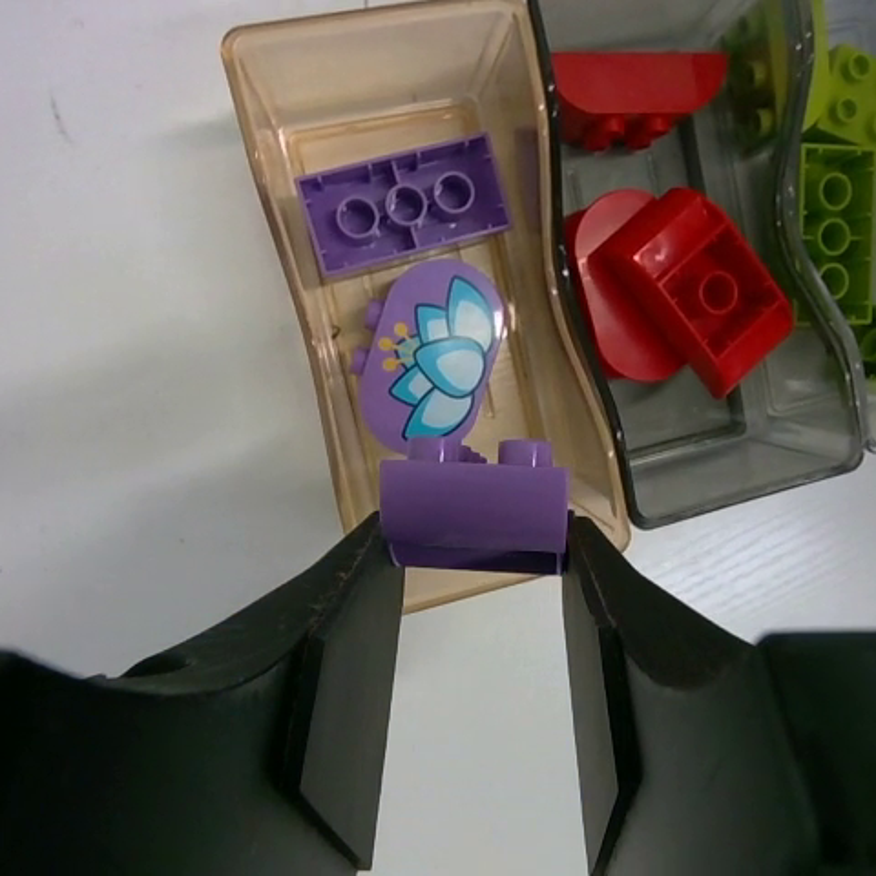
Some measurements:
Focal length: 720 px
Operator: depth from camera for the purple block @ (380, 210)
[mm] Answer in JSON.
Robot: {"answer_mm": 232}
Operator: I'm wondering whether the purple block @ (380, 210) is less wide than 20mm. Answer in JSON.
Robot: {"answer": false}
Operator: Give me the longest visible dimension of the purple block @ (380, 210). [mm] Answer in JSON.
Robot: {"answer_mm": 62}
